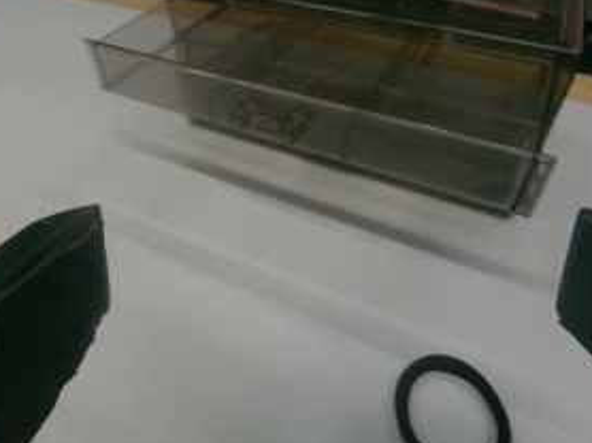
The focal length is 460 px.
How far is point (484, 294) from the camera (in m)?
0.24
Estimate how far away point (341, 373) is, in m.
0.21
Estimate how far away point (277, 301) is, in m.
0.24
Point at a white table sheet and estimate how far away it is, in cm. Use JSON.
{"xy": [303, 275], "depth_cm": 24.8}
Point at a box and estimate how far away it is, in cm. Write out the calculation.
Location: (377, 60)
Edge pixels: (163, 4), (560, 100)
Size in the image = √((560 − 163)² + (100 − 4)²) = 408 px
True size ≈ 22.9 cm
Depth = focal length × true size ÷ size in the image = 460 × 22.9 ÷ 408 = 25.8 cm
